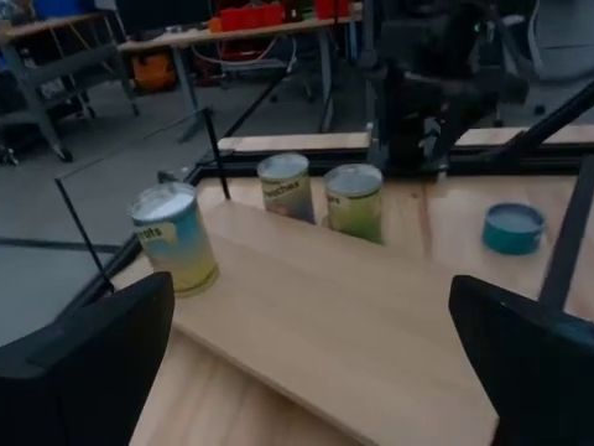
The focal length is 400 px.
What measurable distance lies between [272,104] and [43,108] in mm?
2026

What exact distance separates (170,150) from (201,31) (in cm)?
104.5

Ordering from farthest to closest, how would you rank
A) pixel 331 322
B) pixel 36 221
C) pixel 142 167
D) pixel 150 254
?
pixel 142 167
pixel 36 221
pixel 150 254
pixel 331 322

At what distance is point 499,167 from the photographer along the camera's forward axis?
61.8 centimetres

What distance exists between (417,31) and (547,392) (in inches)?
15.03

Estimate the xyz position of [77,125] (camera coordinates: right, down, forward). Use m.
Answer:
(-2.344, -1.036, 4.189)

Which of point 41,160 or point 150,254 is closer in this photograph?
point 150,254

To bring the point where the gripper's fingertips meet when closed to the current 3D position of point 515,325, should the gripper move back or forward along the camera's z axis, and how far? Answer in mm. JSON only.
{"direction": "back", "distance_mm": 26}

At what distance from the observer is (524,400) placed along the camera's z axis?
8.2 cm

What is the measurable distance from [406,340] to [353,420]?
0.084 meters

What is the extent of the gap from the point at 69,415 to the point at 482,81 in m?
0.414

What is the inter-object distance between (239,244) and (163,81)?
4910mm

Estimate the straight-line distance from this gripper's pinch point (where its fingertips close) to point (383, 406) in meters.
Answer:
0.216

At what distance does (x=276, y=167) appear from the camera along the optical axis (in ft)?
1.700

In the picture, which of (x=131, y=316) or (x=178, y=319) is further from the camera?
(x=178, y=319)

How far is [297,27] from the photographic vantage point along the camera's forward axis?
9.806ft

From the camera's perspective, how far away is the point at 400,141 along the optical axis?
2.029 feet

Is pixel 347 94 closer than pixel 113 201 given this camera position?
No

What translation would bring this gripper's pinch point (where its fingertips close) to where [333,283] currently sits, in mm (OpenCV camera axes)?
(29, 40, 291)

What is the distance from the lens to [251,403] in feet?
1.140

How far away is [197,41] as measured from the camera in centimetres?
320.3

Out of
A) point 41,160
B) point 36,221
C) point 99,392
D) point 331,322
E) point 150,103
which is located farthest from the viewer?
point 150,103

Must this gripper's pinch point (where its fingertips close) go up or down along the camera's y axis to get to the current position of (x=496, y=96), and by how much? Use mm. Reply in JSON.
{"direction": "up", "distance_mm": 138}

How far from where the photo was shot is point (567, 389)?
71 millimetres

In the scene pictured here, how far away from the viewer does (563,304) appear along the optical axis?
0.581 ft

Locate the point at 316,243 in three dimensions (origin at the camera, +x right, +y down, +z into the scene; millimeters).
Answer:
(21, 23, 457)

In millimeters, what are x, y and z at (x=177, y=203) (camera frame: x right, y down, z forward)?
(-113, -18, 376)
